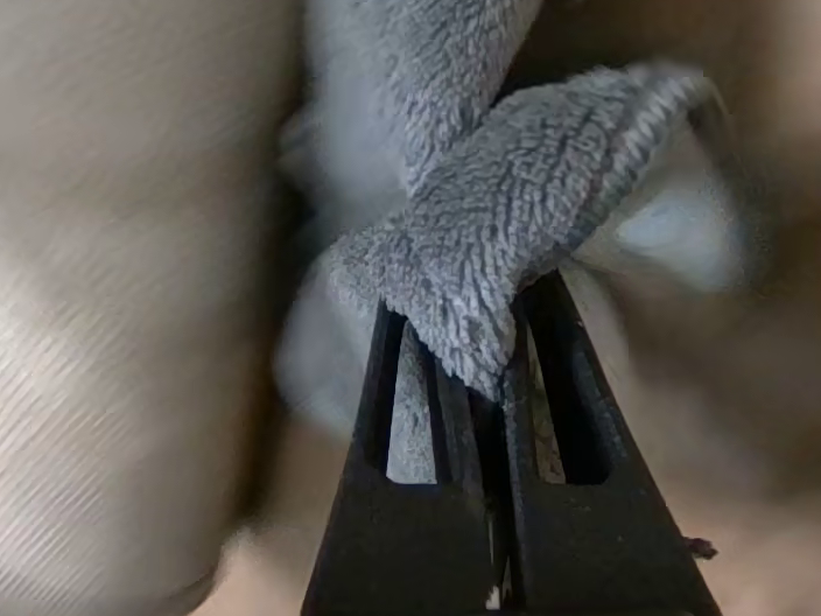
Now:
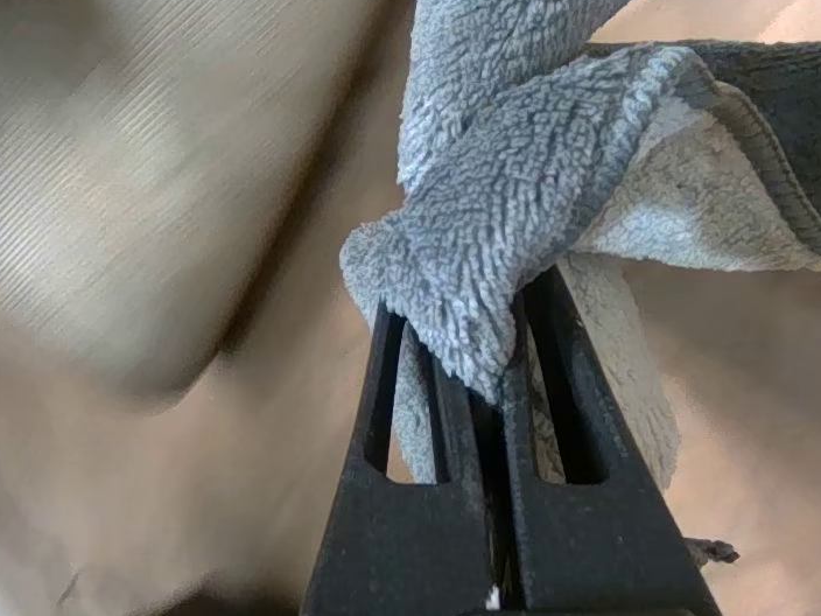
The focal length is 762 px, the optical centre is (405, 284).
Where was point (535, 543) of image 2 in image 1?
on the gripper
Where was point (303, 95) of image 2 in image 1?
[209, 140]
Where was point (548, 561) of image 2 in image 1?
on the gripper
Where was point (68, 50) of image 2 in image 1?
out of view
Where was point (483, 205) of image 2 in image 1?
moved
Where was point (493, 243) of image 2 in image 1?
moved
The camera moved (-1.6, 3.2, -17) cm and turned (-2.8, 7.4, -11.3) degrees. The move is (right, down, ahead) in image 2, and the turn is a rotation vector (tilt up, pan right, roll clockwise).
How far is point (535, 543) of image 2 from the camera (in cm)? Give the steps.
In image 1: it moves with the camera, so can't triangulate
Estimated depth ≈ 7.7 cm
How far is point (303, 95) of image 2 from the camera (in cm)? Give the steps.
In image 1: (209, 140)
Lens distortion: small
Corrected for the turn = (209, 140) rotated by (2.8, -7.4, 11.3) degrees = (136, 47)
Disparity in x = 136 - 303 = -167 px
Pixels from centre = 136 - 405 = -269 px
Depth = (focal length * move right - pixels from centre * move ahead) / disparity = (762 * (-1.6) - (-269) * (-17)) / (-167) = (-1219.2 - 4573) / (-167) = -5792.2 / (-167) = 34.7 cm
